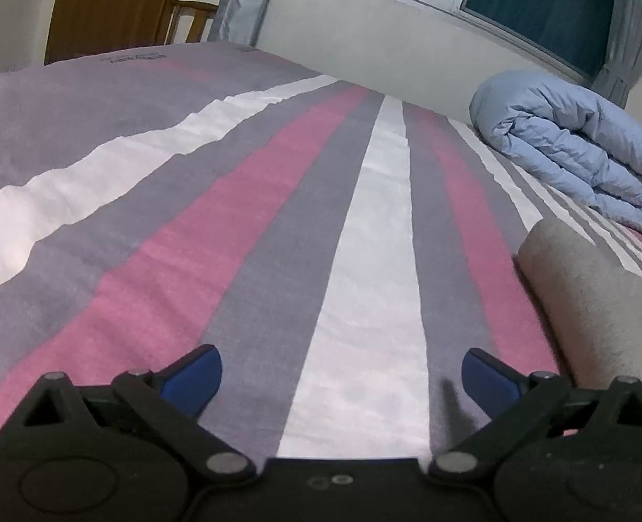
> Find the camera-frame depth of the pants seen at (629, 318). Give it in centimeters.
17.9 centimeters
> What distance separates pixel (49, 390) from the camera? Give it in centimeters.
7.7 centimeters
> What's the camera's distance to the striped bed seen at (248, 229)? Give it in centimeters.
22.4 centimeters
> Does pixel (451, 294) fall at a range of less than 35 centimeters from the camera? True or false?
true
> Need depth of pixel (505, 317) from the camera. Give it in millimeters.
225 millimeters
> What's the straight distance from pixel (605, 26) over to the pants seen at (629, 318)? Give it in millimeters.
1966 millimeters
